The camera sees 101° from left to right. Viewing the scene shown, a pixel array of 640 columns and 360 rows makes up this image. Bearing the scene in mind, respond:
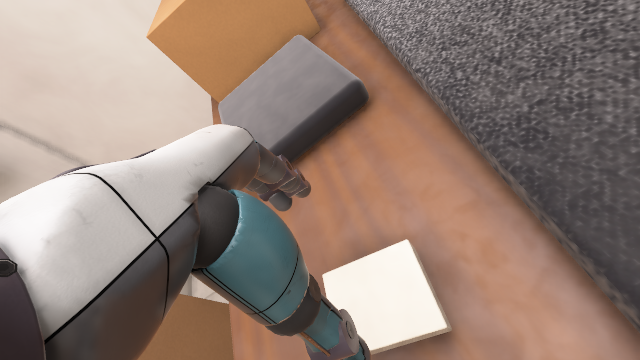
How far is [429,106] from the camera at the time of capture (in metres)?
0.36

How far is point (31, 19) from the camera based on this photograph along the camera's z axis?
1074 mm

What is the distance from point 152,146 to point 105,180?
5.940 feet

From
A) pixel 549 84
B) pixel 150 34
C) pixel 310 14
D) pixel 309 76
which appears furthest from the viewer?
pixel 310 14

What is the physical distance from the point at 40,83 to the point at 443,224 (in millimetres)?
1777

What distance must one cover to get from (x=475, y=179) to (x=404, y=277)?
0.13 metres

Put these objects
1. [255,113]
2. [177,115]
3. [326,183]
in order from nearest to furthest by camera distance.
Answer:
1. [326,183]
2. [255,113]
3. [177,115]

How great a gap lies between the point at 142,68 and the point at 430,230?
155.7 cm

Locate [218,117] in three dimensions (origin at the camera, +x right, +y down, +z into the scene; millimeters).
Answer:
(-270, -166, 702)

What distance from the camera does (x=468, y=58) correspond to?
0.33 metres

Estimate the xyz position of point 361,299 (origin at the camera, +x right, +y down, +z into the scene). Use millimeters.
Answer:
(40, 115, 253)

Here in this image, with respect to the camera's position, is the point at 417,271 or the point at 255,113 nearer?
the point at 417,271

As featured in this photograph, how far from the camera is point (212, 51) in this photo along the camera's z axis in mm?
606

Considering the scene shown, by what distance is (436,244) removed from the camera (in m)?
0.27

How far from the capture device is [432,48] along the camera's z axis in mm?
369

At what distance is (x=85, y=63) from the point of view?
1225 millimetres

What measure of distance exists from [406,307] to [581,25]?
13.29 inches

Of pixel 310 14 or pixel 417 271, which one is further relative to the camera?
pixel 310 14

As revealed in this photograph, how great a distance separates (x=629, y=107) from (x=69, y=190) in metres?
0.35

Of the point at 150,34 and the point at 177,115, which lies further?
the point at 177,115

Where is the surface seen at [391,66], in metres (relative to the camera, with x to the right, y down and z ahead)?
(0.122, -0.193, 0.449)

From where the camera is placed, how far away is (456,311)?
0.24m

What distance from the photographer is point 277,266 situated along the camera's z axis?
10.2cm
